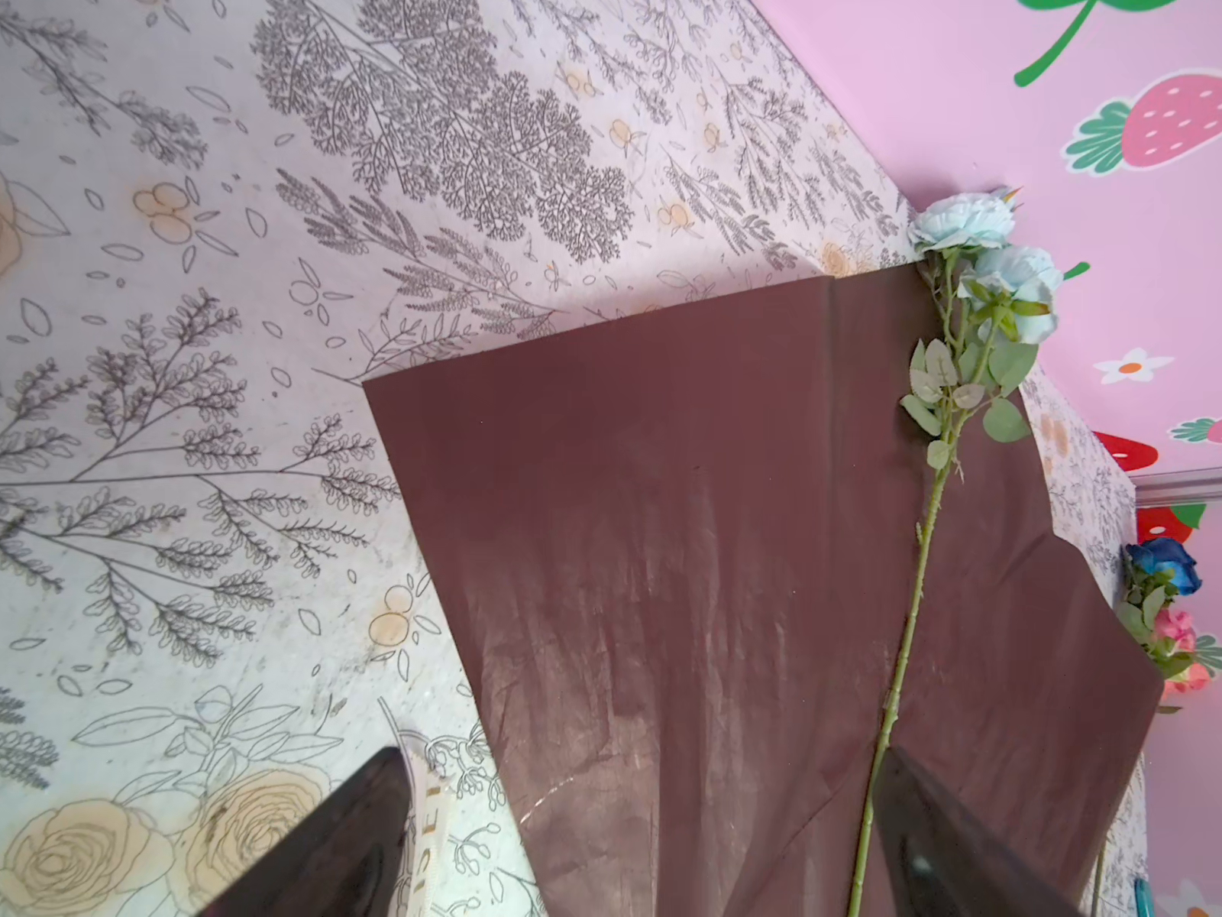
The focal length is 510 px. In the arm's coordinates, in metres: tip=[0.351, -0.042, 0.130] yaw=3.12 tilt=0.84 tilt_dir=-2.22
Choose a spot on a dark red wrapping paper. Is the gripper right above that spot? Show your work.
Dark red wrapping paper: pixel (662, 479)
Where the gripper would land: (462, 679)
Error right in the picture ≈ 0.089 m
Error up in the picture ≈ 0.080 m
Picture right, in the arm's axes = (cos(yaw), sin(yaw)) = (cos(3.12), sin(3.12)) = (-1.000, 0.022)
Picture up, in the arm's axes = (-sin(yaw), cos(yaw)) = (-0.022, -1.000)
Move = error right * picture right + error up * picture up = 0.089 * (-1.000, 0.022) + 0.080 * (-0.022, -1.000) = (-0.091, -0.078) m
New position = tip + move = (0.351, -0.042) + (-0.091, -0.078) = (0.260, -0.120) m
Length of the move = sqrt((-0.091)^2 + (-0.078)^2) = 0.120 m
Lined up (within 0.02 m)? 0.120 >= 0.02, so no
